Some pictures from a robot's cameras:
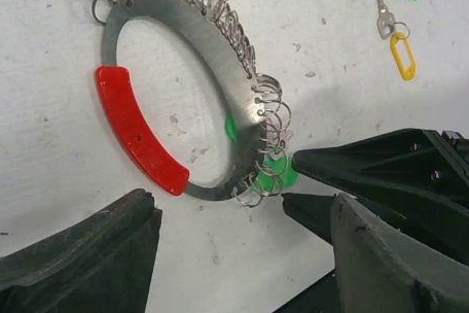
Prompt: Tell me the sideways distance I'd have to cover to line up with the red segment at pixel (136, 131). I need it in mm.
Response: left: 60

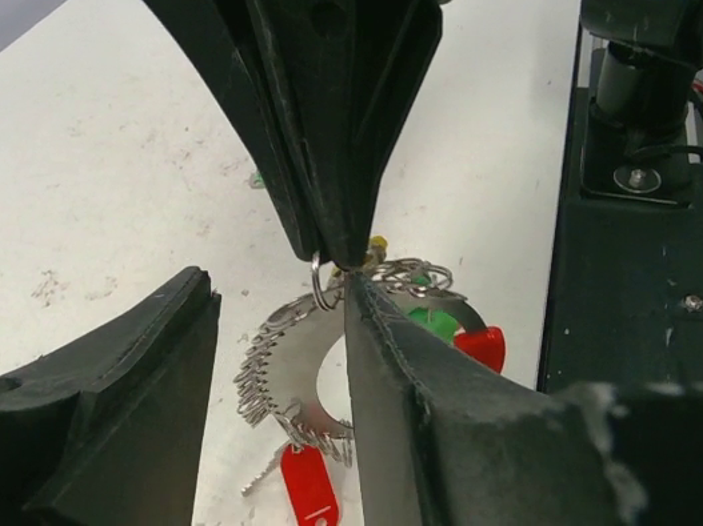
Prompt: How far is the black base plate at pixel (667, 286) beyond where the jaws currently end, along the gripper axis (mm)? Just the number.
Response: 110

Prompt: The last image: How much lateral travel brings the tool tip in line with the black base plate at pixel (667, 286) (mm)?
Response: right: 233

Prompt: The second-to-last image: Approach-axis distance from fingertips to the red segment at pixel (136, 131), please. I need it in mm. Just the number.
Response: 76

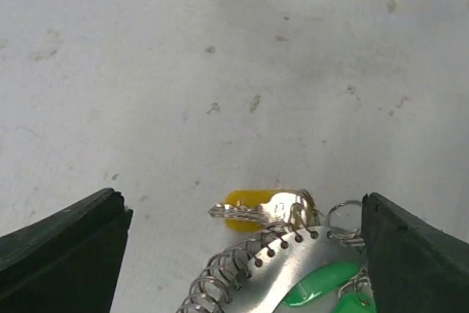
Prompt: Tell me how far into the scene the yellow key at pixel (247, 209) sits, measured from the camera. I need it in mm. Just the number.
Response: 243

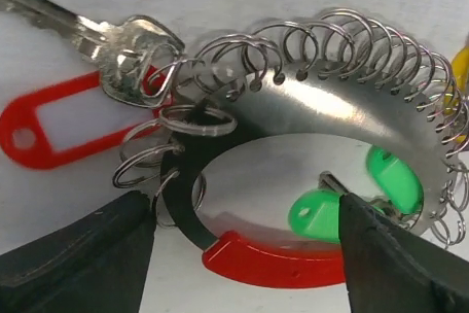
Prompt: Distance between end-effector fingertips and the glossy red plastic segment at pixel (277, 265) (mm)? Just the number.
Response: 45

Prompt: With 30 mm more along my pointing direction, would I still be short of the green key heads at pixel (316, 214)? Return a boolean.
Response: false

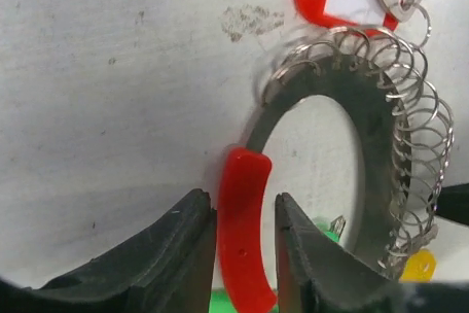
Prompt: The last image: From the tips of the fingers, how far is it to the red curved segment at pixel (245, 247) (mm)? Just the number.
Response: 30

